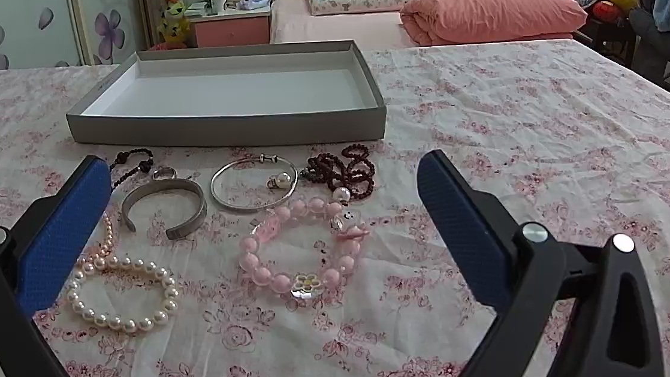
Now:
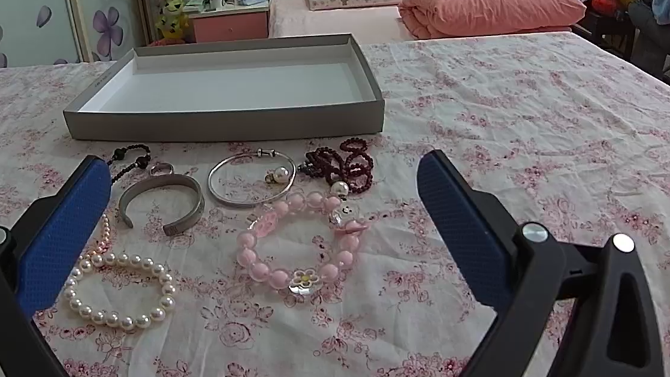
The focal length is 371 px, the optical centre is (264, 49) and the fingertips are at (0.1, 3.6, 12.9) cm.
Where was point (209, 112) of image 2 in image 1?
[211, 117]
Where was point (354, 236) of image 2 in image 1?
[355, 241]
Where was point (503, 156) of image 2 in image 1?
[503, 163]
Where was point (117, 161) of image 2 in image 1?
[120, 165]
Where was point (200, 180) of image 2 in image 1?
[203, 184]
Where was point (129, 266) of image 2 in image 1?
[131, 269]
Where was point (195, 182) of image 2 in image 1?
[197, 186]
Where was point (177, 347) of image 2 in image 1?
[179, 350]
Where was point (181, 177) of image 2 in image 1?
[184, 182]
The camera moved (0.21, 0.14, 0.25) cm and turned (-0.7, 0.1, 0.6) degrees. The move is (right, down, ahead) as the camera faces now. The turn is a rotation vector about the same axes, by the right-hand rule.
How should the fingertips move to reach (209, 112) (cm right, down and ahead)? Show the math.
In image 1: (211, 117)
Lens distortion: small
With the camera's turn undone = (211, 117) rotated by (0.7, -0.1, -0.6) degrees = (211, 113)
Shift in x = 211 - 209 = 2 px, too small to triangulate
Depth ≈ 33.1 cm
Right of the camera = (x - centre x) · depth / focal length = (209 - 264) · 33.1 / 371 = -4.9 cm
Down from the camera = (y - centre y) · depth / focal length = (112 - 49) · 33.1 / 371 = 5.6 cm
Offset = (right, down, depth) - fingertips = (-4.9, 5.6, 33.1) - (0.1, 3.6, 12.9) = (-5.0, 2.0, 20.2) cm
Between the fingers? no
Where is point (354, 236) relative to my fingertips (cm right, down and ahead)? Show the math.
In image 1: (355, 241)
Lens distortion: too large to triangulate
Depth ≈ 21.5 cm
Right of the camera ≈ 5.9 cm
Down from the camera ≈ 12.2 cm
Offset = (right, down, depth) - fingertips = (5.9, 12.2, 21.5) - (0.1, 3.6, 12.9) = (5.8, 8.6, 8.6) cm
Between the fingers? no
